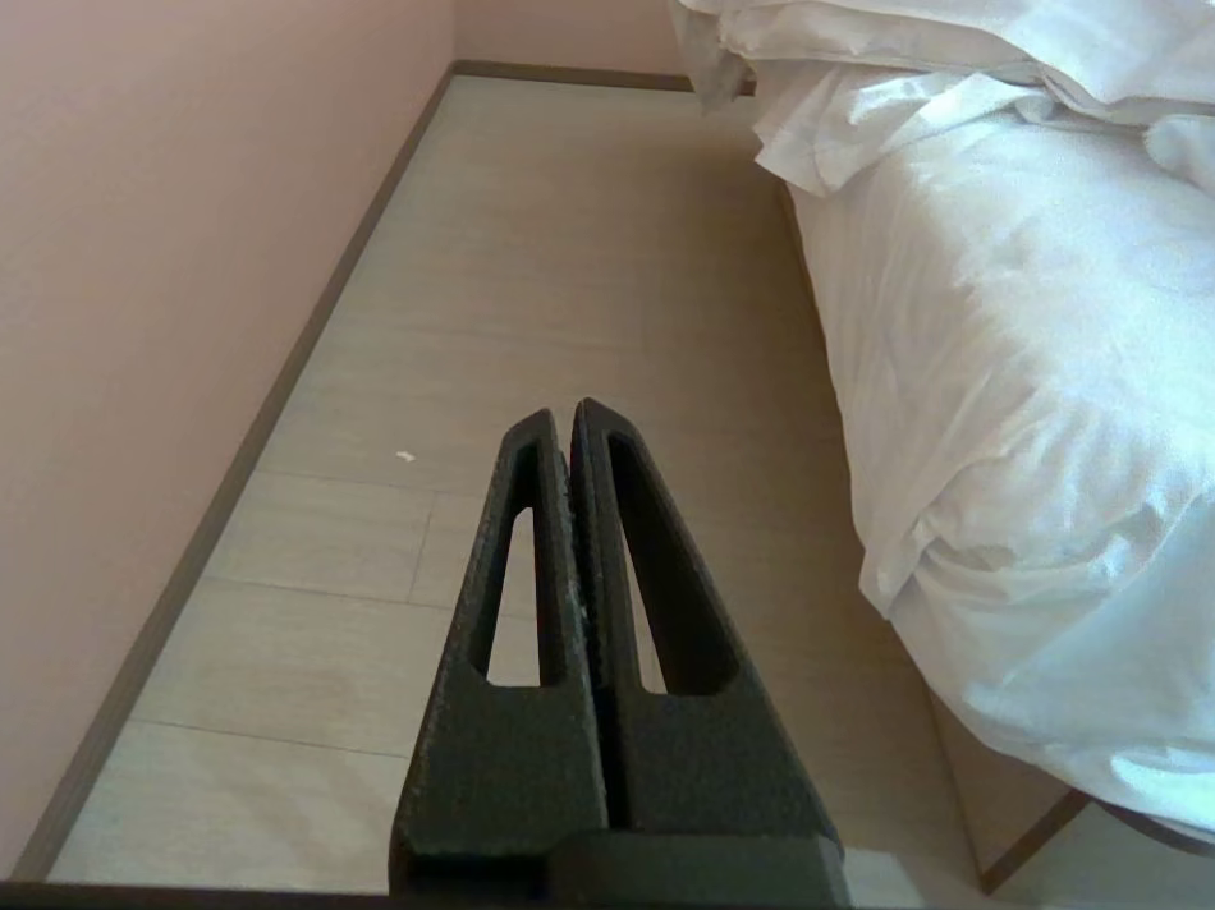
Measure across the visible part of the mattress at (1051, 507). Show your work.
Real size ≈ 47.6 cm
Edge pixels: (1051, 128), (1051, 772)
Apparent size = 772 - 128 = 644 px
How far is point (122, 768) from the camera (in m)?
0.833
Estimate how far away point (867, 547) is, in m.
0.616
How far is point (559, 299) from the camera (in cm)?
142.7
